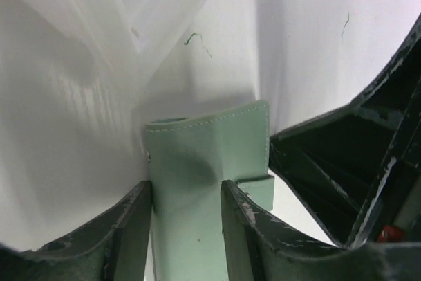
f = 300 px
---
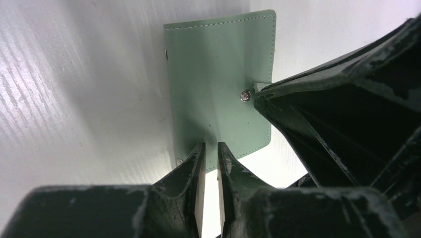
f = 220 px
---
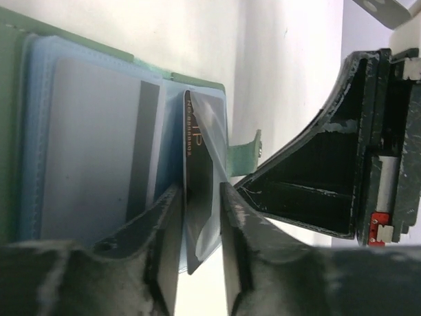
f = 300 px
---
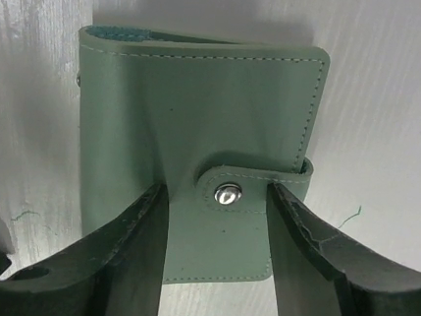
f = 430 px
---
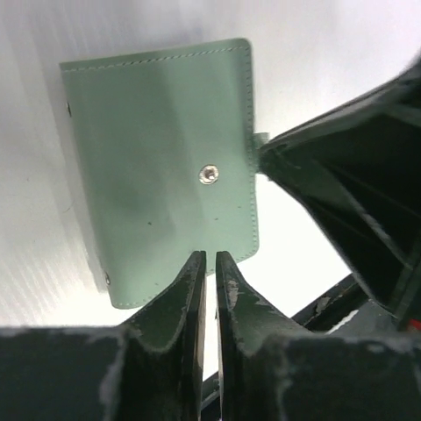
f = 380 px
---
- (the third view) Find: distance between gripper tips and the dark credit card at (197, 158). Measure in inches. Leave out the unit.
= 0.7
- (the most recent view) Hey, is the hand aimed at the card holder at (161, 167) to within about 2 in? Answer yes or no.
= yes
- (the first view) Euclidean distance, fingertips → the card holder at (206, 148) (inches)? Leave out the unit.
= 0.9
